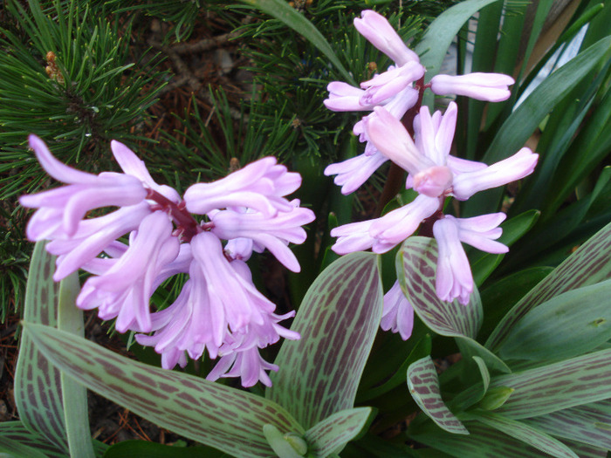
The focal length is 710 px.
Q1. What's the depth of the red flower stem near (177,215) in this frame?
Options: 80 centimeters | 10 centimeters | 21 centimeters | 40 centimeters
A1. 21 centimeters

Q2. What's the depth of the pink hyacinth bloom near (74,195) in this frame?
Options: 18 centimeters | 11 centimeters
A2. 18 centimeters

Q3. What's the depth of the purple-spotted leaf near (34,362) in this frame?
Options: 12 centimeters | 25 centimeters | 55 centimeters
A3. 25 centimeters

